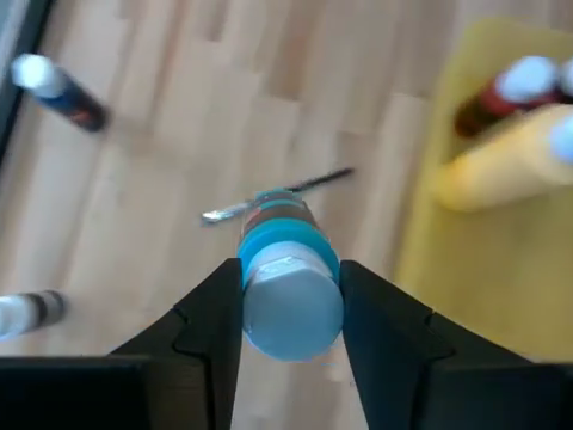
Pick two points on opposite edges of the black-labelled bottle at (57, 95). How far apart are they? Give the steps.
Real size ≈ 3.1 cm
Opposite edges: (49, 107), (71, 77)
Size in the image = √((71 - 49)² + (107 - 77)²) = 37 px
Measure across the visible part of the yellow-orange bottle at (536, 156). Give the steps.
Real size ≈ 4.8 cm
Opposite edges: (526, 116), (546, 191)
Size in the image = √((546 - 526)² + (191 - 116)²) = 78 px
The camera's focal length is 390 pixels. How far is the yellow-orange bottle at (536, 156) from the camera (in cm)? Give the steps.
Distance from the camera = focal length · real size / size in the image = 390 · 4.8 / 78 = 24.0 cm
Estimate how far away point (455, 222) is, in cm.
35.9
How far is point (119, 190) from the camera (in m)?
0.381
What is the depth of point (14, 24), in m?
0.390
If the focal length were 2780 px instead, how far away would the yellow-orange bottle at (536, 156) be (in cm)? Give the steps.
Distance from the camera = focal length · real size / size in the image = 2780 · 4.8 / 78 = 171.1 cm
